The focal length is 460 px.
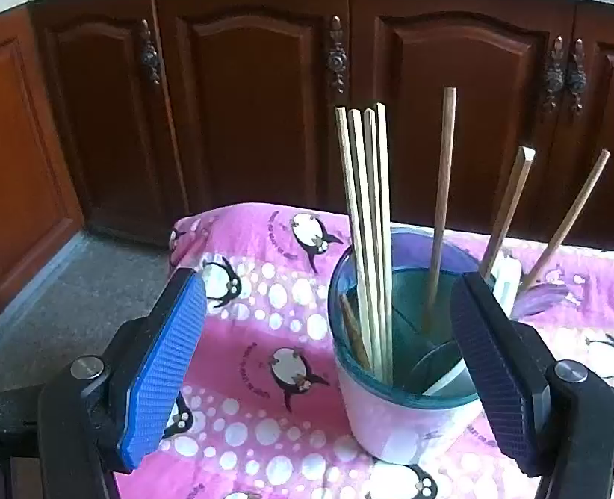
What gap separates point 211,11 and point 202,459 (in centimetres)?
76.1

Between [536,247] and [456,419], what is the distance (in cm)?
22.4

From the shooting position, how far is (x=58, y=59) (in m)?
0.925

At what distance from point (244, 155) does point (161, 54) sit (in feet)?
0.918

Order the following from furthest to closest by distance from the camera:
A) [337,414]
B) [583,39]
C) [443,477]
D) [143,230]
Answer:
[143,230] > [583,39] > [337,414] > [443,477]

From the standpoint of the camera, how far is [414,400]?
0.767ft

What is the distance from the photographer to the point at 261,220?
46.5cm

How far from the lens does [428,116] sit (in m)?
0.797

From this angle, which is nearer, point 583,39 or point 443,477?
point 443,477

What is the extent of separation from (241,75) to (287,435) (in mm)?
708

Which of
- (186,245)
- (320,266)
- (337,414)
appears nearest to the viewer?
(337,414)

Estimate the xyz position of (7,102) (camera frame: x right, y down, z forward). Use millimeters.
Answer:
(-720, -313, 884)

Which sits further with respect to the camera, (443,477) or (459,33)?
(459,33)

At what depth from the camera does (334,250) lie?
1.439 feet

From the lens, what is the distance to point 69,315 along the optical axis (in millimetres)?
1089

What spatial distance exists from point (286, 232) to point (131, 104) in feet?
2.282

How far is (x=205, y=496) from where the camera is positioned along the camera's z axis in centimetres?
29.3

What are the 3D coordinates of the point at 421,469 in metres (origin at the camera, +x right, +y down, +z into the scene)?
(0.081, 0.166, 0.306)

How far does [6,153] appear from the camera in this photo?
926 millimetres

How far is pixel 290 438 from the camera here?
0.332 meters

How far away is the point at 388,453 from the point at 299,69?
2.286 feet

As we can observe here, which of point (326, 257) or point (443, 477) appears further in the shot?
point (326, 257)

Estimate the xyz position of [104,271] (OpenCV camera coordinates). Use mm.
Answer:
(-570, 79, 1219)
